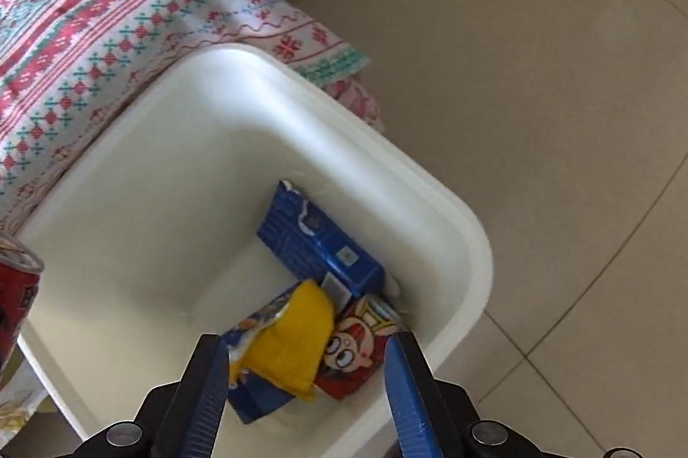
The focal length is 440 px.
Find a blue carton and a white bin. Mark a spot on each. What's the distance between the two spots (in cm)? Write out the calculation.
Blue carton: at (307, 242), depth ≈ 38.9 cm
White bin: at (465, 236), depth ≈ 20.6 cm
Gap across the image ≈ 7.8 cm
Depth gap = 38.9 - 20.6 = 18.3 cm
Total distance = √(gap across the image² + depth gap²) = √(7.8² + 18.3²) = 19.9 cm
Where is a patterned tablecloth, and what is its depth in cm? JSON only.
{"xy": [56, 35], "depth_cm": 22.0}
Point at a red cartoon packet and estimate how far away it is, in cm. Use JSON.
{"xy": [358, 355], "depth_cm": 34.5}
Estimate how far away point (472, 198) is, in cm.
43.4
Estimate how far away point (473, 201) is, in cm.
43.4
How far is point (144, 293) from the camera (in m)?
0.37
